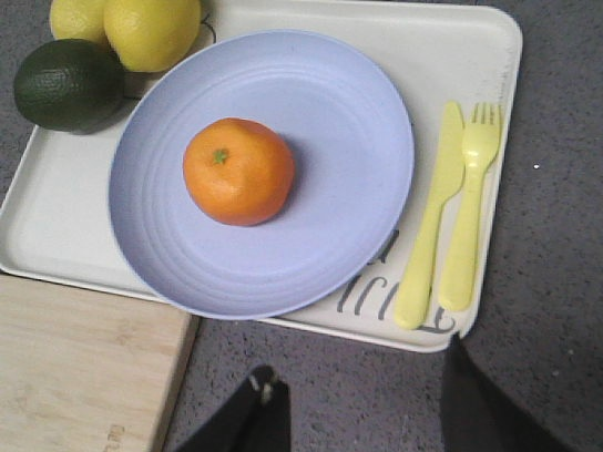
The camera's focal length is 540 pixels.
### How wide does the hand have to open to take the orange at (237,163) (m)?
0.073 m

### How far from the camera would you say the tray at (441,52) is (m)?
0.420 m

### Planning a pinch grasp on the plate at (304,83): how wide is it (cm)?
22.5 cm

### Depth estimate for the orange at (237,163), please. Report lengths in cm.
35.0 cm

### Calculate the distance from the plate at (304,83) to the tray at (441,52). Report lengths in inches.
4.3 in

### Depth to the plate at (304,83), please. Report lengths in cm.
43.2 cm

